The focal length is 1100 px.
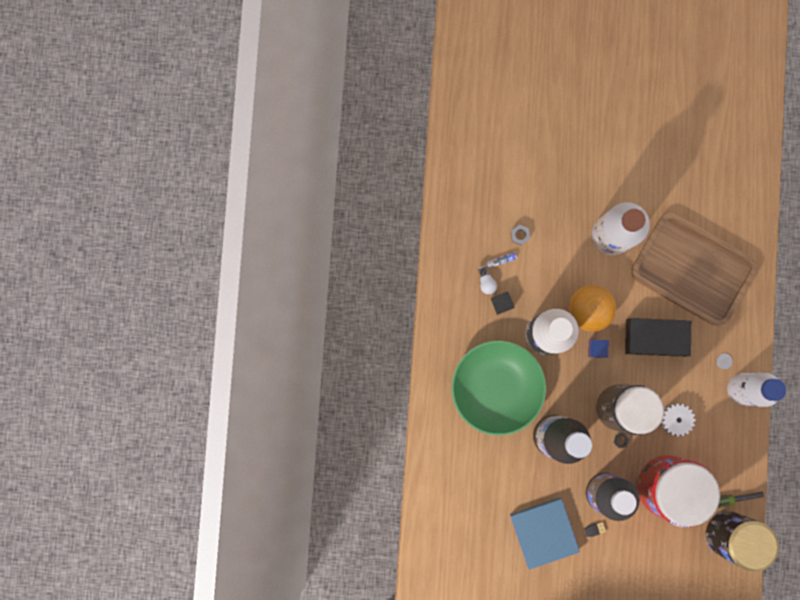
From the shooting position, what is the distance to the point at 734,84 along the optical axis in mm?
1622

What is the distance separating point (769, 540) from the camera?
1.454 meters

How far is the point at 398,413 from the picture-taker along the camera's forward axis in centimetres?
245.8

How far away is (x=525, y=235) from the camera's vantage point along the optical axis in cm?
160.3

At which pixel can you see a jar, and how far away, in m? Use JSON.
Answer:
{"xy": [678, 490], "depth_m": 1.461}

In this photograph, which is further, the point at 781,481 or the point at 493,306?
the point at 781,481

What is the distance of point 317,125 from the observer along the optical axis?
6.364 ft

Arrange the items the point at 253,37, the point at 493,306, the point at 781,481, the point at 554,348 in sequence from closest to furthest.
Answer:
the point at 253,37
the point at 554,348
the point at 493,306
the point at 781,481

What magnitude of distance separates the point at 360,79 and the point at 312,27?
782 millimetres

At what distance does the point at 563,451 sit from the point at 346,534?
1130mm

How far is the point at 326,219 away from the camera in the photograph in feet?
7.531

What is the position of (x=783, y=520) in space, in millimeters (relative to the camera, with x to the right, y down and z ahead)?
(852, 490, 2441)

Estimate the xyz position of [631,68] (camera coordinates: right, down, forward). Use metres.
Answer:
(0.342, -0.342, 1.624)

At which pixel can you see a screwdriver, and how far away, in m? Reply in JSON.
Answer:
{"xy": [733, 499], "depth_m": 1.563}

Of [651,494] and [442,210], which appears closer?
[651,494]

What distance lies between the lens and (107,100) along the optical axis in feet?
8.233

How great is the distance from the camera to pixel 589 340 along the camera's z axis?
5.203 ft

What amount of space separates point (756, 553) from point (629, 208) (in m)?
0.487

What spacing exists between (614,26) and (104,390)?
1423 mm
